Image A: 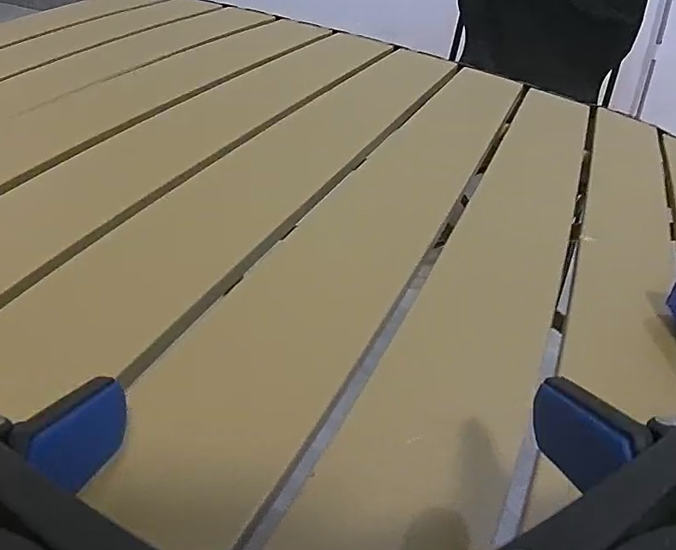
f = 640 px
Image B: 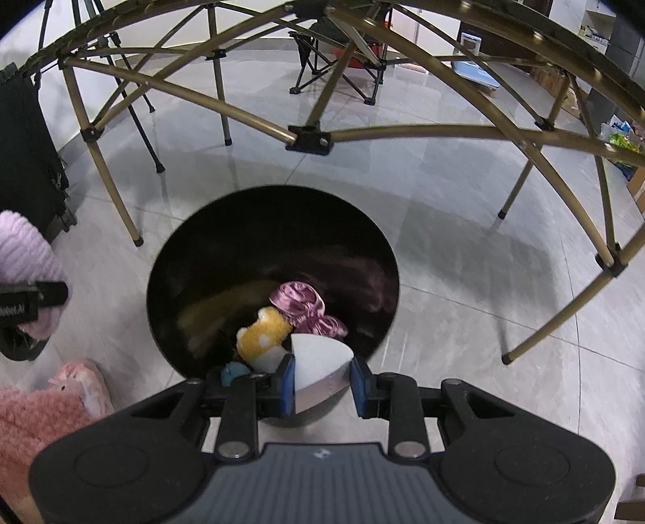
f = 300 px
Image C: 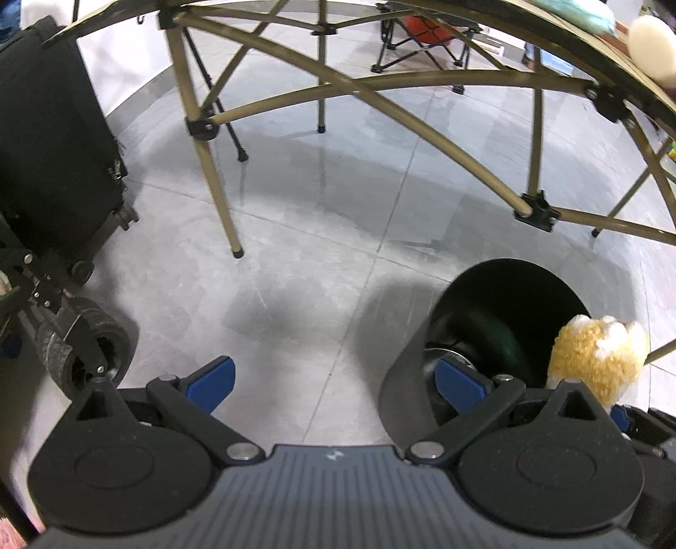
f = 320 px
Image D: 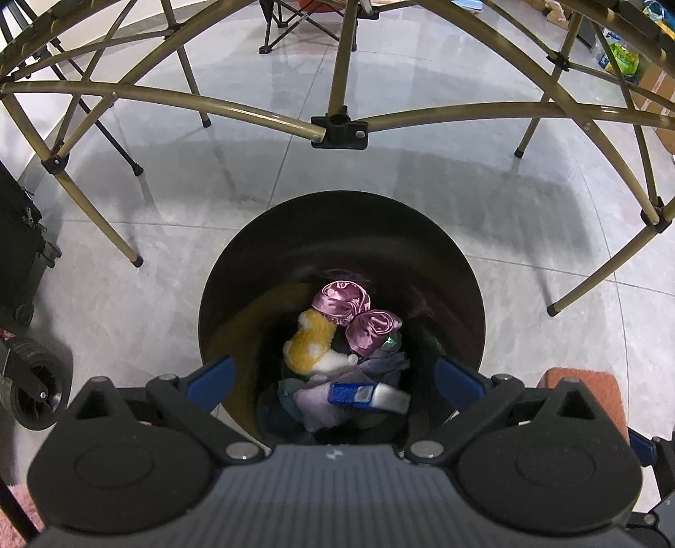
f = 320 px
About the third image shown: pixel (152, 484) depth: 0.042m
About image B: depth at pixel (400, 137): 0.252m
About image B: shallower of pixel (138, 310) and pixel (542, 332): pixel (542, 332)
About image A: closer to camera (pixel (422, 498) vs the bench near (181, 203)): pixel (422, 498)
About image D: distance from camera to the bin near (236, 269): 0.264m
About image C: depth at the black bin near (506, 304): 0.348m
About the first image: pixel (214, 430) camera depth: 0.176m
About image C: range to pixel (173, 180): 0.688m
